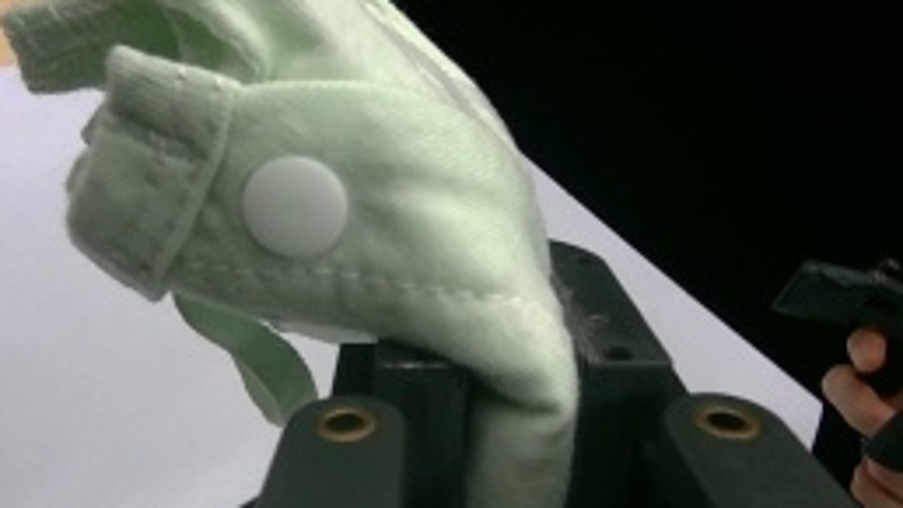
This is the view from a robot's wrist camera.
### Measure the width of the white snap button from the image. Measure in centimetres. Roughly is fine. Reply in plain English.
A gripper closing on the white snap button needs an opening of about 1 cm.

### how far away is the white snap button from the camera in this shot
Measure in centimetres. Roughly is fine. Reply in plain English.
From the lens, the white snap button is about 8 cm away.

